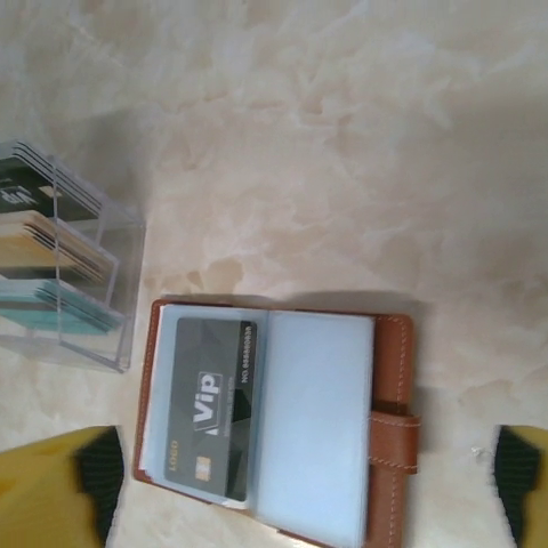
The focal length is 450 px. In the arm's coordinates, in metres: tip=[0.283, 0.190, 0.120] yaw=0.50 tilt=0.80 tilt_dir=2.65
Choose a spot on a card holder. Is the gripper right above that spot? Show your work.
Card holder: at (394, 428)
Going straight down, the gripper lands at: (437, 406)
Error right in the image ≈ -0.012 m
Error up in the image ≈ -0.007 m
Image right, in the arm's axes = (cos(yaw), sin(yaw)) = (cos(0.50), sin(0.50)) = (0.878, 0.479)
Image up, in the arm's axes = (-sin(yaw), cos(yaw)) = (-0.479, 0.878)
Move = error right × image right + error up × image up = -0.012 × (0.878, 0.479) + (-0.007) × (-0.479, 0.878) = (-0.007, -0.012) m
Target = tip + move = (0.283, 0.190) + (-0.007, -0.012) = (0.276, 0.178) m
Distance to move = √((-0.007)² + (-0.012)²) = 0.014 m
Lined up (within 0.02 m)? 0.014 < 0.02, so yes
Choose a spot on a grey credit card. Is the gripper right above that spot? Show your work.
Grey credit card: at (211, 393)
Going straight down, the gripper lands at: (437, 406)
Error right in the image ≈ -0.109 m
Error up in the image ≈ 0.004 m
Image right, in the arm's axes = (cos(yaw), sin(yaw)) = (cos(0.50), sin(0.50)) = (0.878, 0.479)
Image up, in the arm's axes = (-sin(yaw), cos(yaw)) = (-0.479, 0.878)
Move = error right × image right + error up × image up = -0.109 × (0.878, 0.479) + 0.004 × (-0.479, 0.878) = (-0.098, -0.049) m
Target = tip + move = (0.283, 0.190) + (-0.098, -0.049) = (0.185, 0.141) m
Distance to move = √((-0.098)² + (-0.049)²) = 0.110 m
Lined up (within 0.02 m)? 0.110 ≥ 0.02, so no
